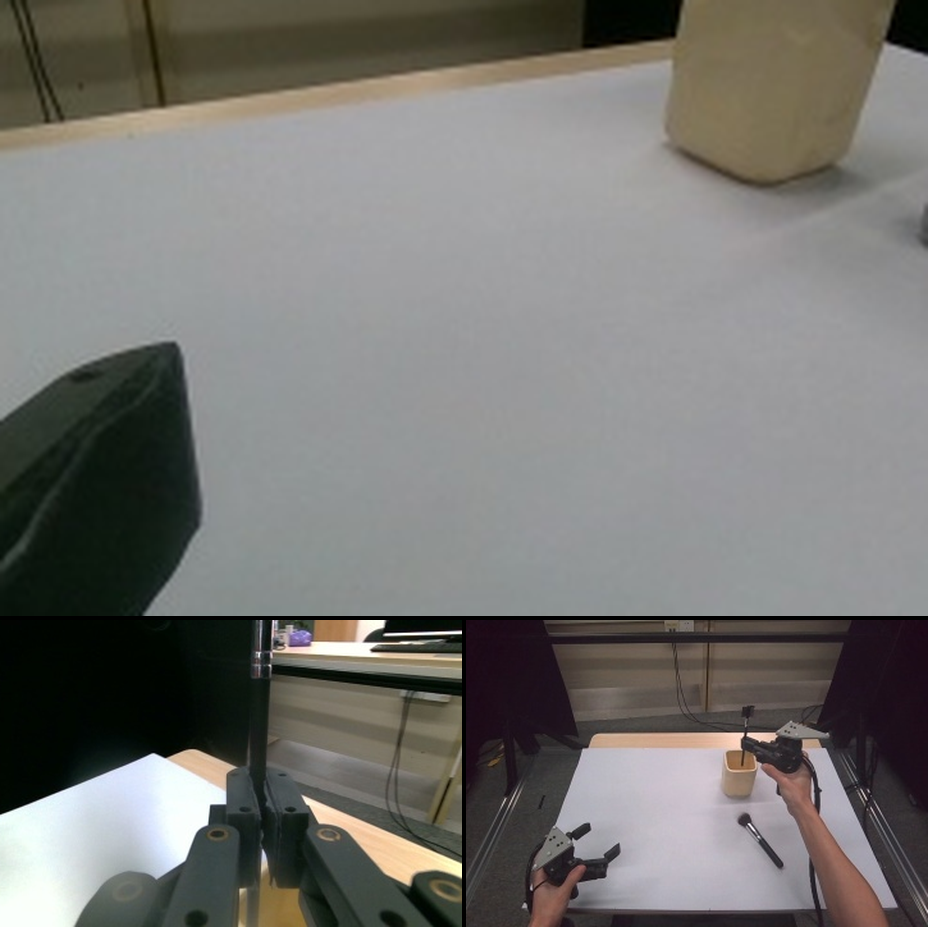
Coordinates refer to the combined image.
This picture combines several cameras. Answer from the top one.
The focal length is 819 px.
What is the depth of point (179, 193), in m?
0.365
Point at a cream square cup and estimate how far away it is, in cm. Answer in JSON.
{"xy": [783, 51], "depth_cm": 37.1}
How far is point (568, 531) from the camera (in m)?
0.217
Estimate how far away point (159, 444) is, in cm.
8.4
